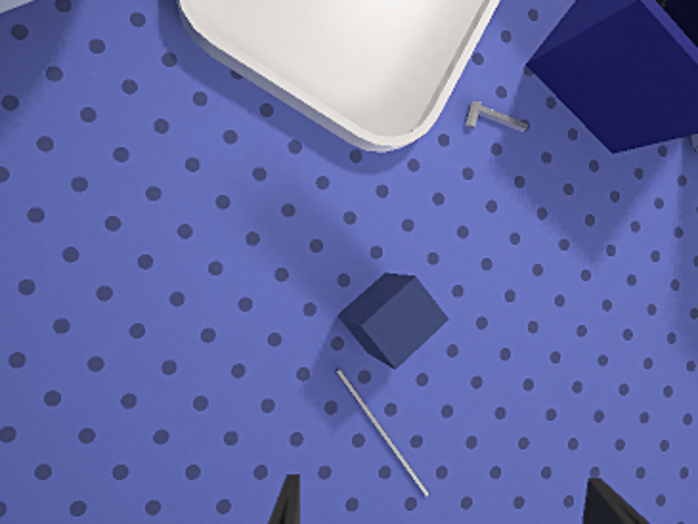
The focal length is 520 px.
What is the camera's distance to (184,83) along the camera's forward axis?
24.2cm

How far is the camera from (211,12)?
0.242m

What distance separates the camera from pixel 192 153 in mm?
244

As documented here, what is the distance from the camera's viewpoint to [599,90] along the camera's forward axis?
0.275 meters

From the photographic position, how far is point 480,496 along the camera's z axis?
29.0 cm

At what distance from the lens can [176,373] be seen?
0.801 ft

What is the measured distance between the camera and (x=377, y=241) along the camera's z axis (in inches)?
10.66

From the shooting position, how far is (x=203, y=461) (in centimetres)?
24.8
